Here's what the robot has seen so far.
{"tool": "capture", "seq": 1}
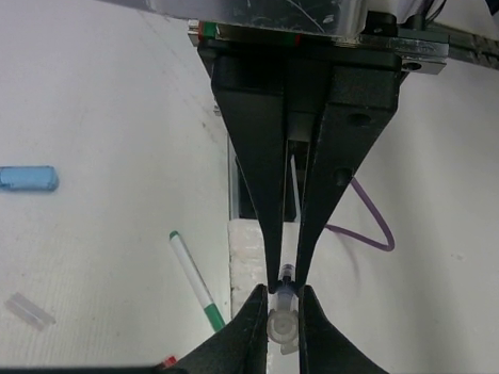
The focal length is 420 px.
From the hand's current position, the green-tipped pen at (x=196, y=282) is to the left.
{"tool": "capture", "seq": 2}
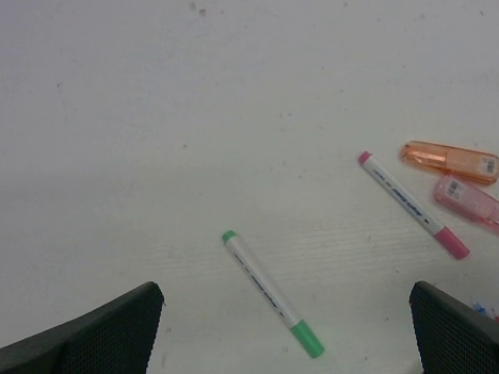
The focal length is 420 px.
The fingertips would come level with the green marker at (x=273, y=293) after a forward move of 4 in.
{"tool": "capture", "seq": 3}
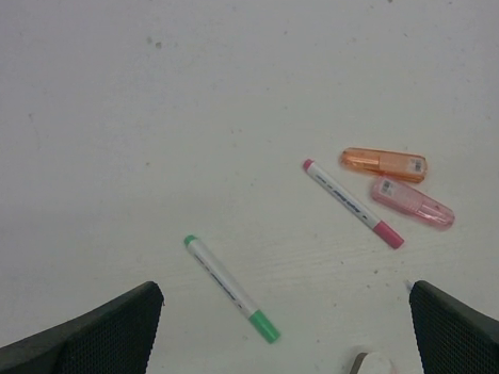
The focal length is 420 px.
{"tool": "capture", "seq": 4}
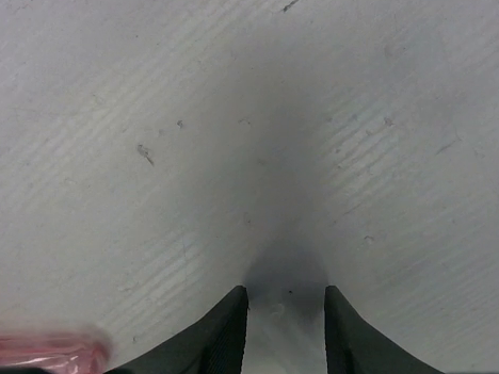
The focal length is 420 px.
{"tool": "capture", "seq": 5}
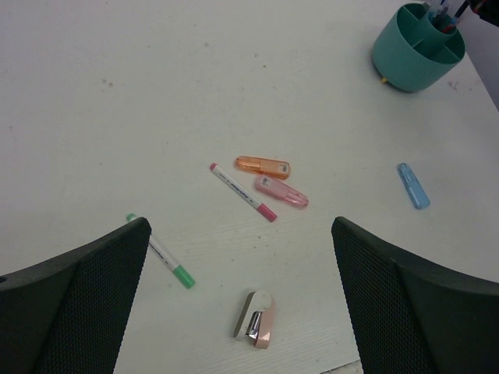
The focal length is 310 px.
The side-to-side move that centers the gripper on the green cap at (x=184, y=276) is 3 in left.
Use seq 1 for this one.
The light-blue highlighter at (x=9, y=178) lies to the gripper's left.
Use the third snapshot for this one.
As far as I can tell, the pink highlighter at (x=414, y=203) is 16 in from the camera.
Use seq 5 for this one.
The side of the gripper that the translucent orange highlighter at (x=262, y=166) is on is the right.
